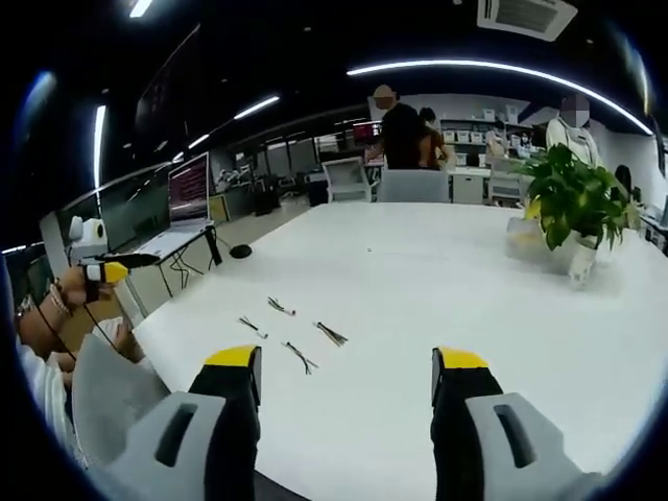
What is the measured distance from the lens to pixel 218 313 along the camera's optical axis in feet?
1.471

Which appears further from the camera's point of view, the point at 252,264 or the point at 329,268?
the point at 252,264

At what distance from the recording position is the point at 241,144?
494.3 centimetres

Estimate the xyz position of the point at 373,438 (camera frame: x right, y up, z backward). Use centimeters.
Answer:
(3.7, -21.8, -18.9)

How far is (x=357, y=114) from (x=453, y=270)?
574.6cm

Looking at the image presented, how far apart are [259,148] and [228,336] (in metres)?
5.808

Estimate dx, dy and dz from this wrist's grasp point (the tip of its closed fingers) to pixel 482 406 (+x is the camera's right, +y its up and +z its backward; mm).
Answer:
(35, 5, 79)

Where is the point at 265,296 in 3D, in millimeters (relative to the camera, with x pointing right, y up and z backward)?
(-180, -103, -493)

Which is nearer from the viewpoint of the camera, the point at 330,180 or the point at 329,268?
the point at 329,268

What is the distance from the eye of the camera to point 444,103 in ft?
13.055

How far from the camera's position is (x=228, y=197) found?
4.618 meters

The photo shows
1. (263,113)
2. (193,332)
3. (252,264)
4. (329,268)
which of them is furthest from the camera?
(263,113)

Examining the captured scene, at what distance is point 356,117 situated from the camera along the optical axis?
493.7cm

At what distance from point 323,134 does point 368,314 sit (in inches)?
220.64

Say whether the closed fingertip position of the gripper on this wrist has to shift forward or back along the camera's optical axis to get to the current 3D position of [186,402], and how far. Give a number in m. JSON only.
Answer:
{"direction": "back", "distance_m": 0.079}

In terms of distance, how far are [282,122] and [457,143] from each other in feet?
14.301

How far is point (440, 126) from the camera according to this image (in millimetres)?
4205

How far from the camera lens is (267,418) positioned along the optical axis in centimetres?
22.3

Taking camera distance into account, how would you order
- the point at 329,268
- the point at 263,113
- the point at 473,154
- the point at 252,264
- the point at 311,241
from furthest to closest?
the point at 263,113 → the point at 473,154 → the point at 311,241 → the point at 252,264 → the point at 329,268

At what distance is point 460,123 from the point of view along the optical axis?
155.90 inches

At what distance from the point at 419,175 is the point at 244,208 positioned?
4834 mm

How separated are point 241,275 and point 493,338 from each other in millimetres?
650

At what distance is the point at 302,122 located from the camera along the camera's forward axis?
4858 millimetres

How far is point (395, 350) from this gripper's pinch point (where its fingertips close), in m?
0.222

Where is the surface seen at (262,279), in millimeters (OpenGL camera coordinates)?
(-218, -71, -577)

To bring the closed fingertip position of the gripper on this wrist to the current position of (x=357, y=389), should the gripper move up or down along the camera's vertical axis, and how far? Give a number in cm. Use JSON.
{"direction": "down", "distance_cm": 13.1}

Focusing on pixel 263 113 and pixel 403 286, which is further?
pixel 263 113
